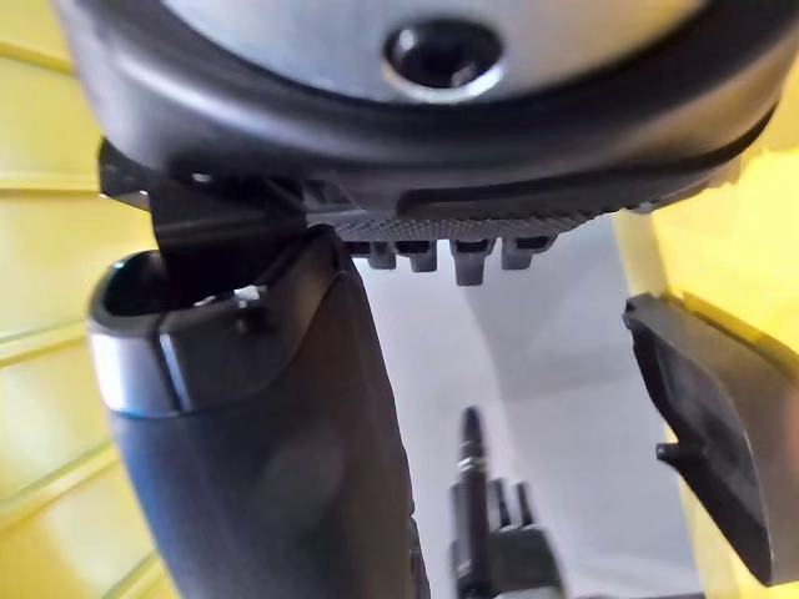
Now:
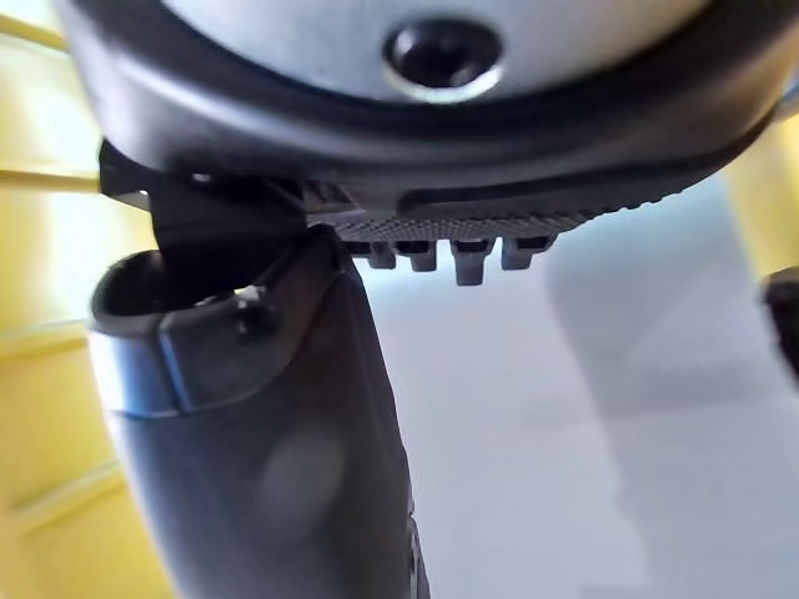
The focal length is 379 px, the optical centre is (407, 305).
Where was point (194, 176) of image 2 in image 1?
on the gripper
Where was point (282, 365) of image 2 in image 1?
on the gripper
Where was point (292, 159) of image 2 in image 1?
on the gripper
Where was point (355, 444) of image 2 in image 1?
on the gripper
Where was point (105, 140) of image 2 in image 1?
on the gripper
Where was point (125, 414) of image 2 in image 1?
on the gripper
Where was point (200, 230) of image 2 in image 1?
on the gripper
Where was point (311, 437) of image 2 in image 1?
on the gripper
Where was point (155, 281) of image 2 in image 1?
on the gripper
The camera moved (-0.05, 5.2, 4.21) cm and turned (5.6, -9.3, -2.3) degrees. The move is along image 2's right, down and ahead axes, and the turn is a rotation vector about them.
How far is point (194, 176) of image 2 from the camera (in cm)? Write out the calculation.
Same point in image 1: it moves with the camera, so can't triangulate
Estimated depth ≈ 6.2 cm
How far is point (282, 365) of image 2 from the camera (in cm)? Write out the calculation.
Same point in image 1: it moves with the camera, so can't triangulate
Estimated depth ≈ 5.5 cm
